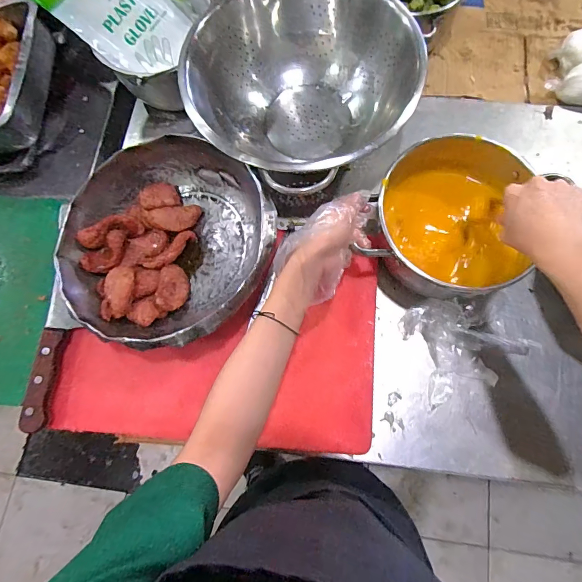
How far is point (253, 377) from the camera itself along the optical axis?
365 millimetres

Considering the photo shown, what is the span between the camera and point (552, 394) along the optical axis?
482 millimetres

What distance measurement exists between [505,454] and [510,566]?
106.8 centimetres

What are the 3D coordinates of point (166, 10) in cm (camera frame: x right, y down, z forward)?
(-19.7, -45.1, 58.0)

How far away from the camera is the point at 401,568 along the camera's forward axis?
23.7 cm

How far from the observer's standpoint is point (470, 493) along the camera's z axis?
1230 mm

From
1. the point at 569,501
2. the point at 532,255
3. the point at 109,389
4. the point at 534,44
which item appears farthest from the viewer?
the point at 569,501

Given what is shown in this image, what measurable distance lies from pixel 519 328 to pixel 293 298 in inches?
13.91

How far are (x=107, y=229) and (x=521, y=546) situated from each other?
1.502 metres

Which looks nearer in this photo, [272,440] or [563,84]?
[272,440]

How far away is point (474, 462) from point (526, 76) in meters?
0.660

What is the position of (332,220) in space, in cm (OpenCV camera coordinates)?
(4.7, -7.8, 39.1)

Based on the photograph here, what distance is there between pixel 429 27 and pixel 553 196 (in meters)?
0.414

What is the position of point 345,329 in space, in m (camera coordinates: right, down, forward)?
(0.077, 0.051, 0.496)

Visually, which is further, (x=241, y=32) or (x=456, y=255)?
(x=241, y=32)

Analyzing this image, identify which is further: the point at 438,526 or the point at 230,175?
the point at 438,526

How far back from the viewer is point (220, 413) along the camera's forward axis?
353 mm

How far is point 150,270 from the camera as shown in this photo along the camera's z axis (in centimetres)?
51.2

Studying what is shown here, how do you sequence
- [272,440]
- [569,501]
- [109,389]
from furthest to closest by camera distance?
[569,501], [109,389], [272,440]

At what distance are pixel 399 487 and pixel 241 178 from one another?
1160mm

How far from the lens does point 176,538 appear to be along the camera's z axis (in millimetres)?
256

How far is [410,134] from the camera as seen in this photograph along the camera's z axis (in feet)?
1.949

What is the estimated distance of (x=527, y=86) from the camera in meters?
0.601
